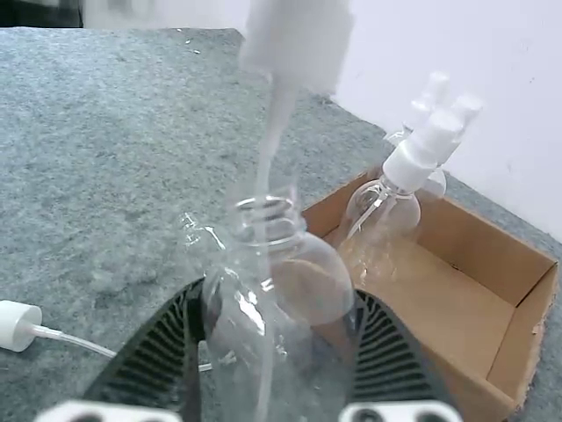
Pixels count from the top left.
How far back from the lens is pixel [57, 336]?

20.6 cm

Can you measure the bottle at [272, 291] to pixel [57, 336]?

15.5 cm

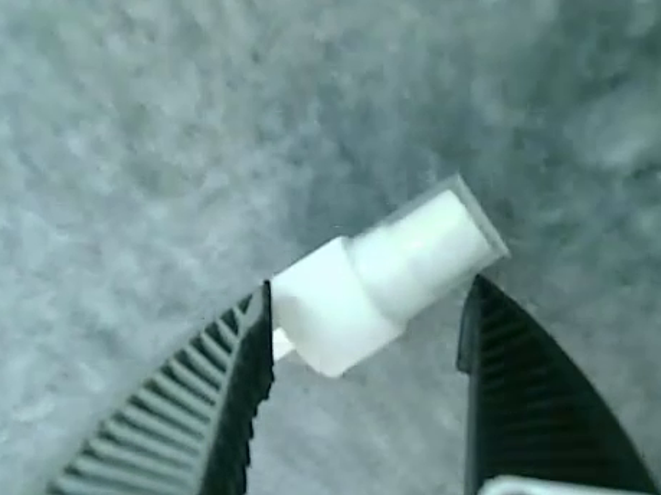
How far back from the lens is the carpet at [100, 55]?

12.7 cm

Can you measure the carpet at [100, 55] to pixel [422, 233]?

7.1 cm

